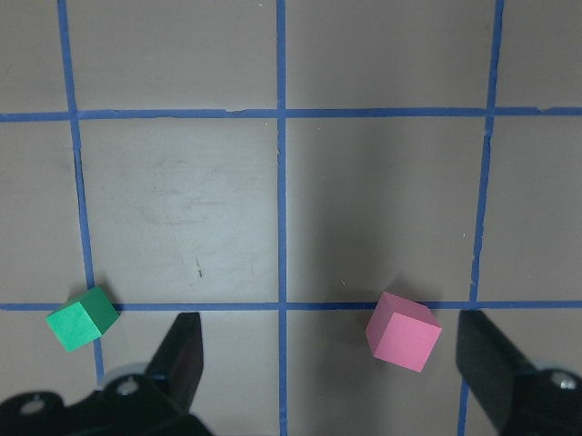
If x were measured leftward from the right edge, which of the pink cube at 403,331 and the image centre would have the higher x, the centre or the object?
the centre

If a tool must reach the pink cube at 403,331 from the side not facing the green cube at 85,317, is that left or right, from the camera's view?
right

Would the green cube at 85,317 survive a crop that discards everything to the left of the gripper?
no

